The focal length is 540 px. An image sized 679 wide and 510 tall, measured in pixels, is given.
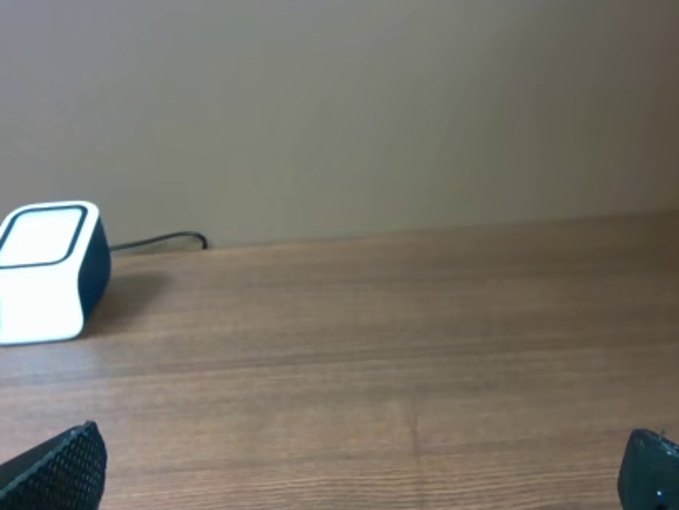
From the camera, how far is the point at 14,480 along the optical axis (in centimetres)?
7.4

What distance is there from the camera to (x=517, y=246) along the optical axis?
0.588 meters

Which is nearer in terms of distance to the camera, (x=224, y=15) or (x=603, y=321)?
(x=603, y=321)

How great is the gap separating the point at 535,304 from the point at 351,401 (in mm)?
204

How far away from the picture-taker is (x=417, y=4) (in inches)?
21.21

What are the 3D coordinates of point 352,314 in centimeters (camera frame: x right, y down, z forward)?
(1.2, 5.4, 48.4)

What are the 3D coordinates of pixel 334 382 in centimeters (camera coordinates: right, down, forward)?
(-0.3, 9.5, 39.9)

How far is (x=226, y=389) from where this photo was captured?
40.2cm

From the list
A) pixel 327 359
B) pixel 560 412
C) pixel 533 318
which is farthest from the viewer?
pixel 533 318

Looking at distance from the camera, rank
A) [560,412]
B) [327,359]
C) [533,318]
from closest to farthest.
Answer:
[560,412], [327,359], [533,318]

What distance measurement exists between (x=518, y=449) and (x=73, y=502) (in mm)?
298

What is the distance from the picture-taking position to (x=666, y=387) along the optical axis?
1.207 feet

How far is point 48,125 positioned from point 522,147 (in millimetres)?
513

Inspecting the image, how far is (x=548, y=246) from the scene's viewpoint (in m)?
0.583

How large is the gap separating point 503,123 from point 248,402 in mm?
412

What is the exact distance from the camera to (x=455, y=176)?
621 millimetres

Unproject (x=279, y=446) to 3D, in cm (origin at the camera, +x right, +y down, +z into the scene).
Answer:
(-3.8, 12.2, 34.6)

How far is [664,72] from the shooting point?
58.3 cm

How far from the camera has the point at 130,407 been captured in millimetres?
390

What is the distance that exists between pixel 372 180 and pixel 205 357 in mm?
285

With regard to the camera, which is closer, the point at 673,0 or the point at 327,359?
the point at 327,359

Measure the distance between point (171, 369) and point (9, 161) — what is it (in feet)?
1.078
